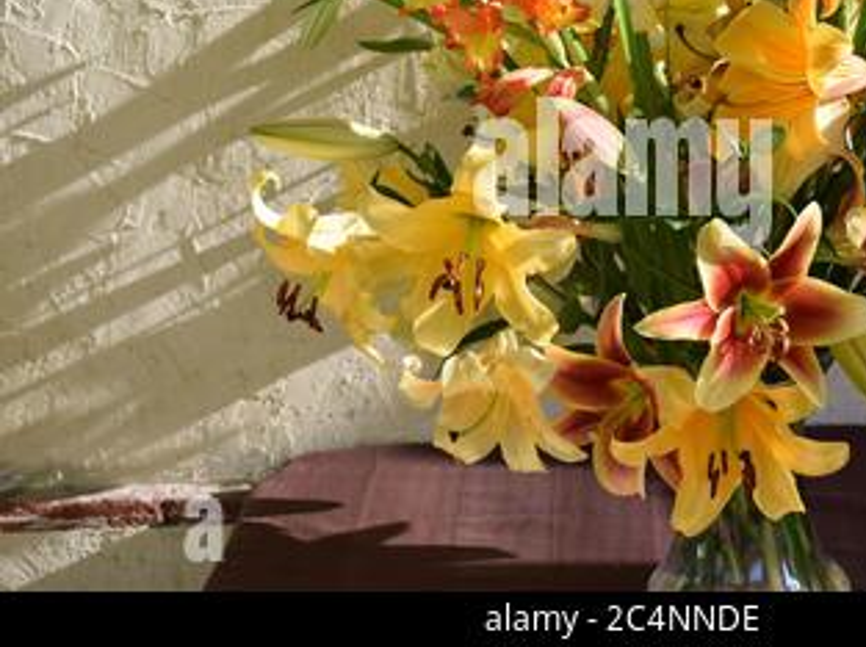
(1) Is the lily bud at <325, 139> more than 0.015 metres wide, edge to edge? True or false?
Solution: True
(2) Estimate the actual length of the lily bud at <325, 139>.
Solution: Estimated 0.10 metres.
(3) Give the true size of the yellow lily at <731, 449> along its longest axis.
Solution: I'd say 0.15 metres.
